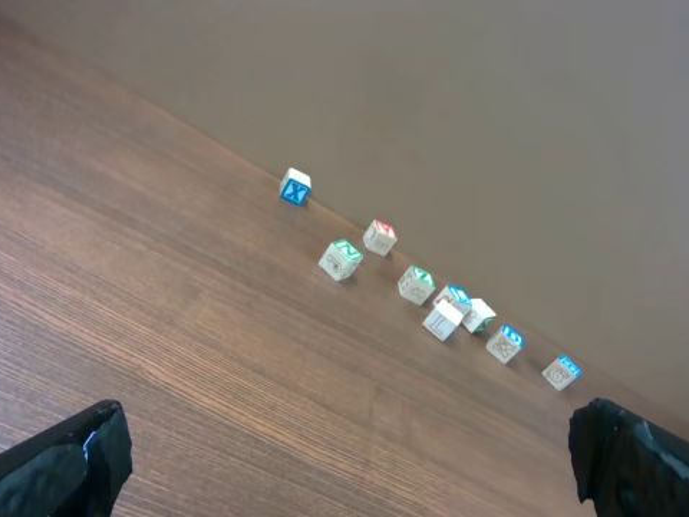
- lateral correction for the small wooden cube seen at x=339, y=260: Left
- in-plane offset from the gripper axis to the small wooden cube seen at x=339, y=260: 1 inch to the left, 6 inches down
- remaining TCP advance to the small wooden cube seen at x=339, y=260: 14 inches
